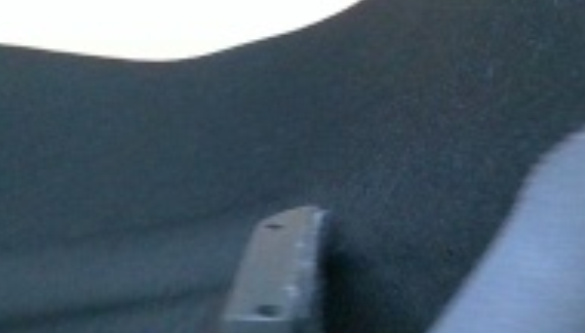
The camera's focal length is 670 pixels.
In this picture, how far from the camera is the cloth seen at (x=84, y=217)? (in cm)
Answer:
about 17.6cm
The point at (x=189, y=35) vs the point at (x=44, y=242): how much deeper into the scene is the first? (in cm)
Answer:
about 4.6cm
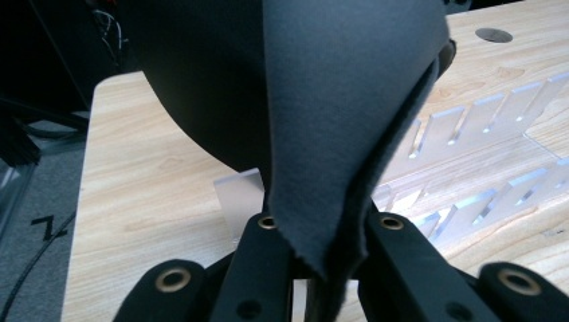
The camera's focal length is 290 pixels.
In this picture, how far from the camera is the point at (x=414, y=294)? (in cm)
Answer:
about 5.3cm
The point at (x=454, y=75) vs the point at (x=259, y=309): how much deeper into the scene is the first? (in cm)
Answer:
about 36.4cm
